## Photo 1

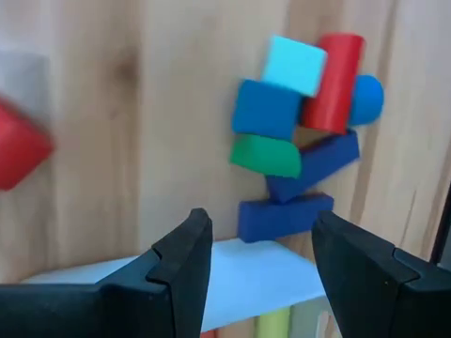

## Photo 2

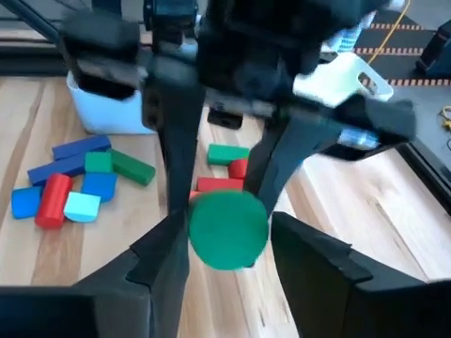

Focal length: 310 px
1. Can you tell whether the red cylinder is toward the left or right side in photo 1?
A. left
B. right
B.
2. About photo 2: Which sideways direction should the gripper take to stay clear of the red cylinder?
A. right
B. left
A.
